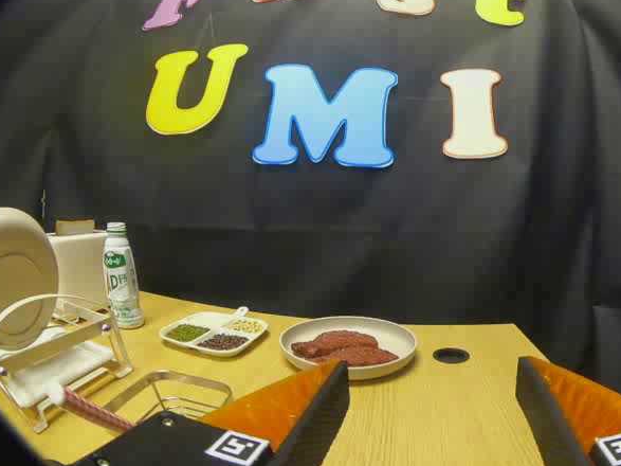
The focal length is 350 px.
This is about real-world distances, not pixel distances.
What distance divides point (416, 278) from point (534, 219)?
1.085ft

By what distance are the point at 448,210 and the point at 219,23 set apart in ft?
3.189

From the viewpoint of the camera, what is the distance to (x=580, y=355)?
60.2 centimetres

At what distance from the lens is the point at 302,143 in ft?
2.745

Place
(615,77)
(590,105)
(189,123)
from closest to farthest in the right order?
(615,77), (590,105), (189,123)

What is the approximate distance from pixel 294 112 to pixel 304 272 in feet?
1.481

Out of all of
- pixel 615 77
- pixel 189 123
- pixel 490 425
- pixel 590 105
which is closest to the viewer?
pixel 490 425

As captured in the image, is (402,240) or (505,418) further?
(402,240)

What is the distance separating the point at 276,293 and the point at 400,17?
927 mm

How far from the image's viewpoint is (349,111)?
0.820 meters

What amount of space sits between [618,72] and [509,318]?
79.2 centimetres

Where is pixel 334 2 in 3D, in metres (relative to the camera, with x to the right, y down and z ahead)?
(-0.008, -0.788, 0.840)

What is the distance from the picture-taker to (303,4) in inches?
33.69

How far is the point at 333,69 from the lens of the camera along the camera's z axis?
83.0cm

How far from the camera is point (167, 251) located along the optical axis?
0.889m

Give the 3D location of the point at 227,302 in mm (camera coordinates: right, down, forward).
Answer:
(-221, 195, 859)

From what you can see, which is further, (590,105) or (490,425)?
(590,105)

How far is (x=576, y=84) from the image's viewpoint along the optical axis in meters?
0.644

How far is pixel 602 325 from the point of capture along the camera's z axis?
551 mm

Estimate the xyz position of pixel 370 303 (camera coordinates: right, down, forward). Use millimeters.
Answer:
(135, 189, 790)

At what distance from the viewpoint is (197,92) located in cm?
89.1

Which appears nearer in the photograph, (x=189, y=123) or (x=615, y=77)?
(x=615, y=77)

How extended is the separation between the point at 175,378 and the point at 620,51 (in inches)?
46.92
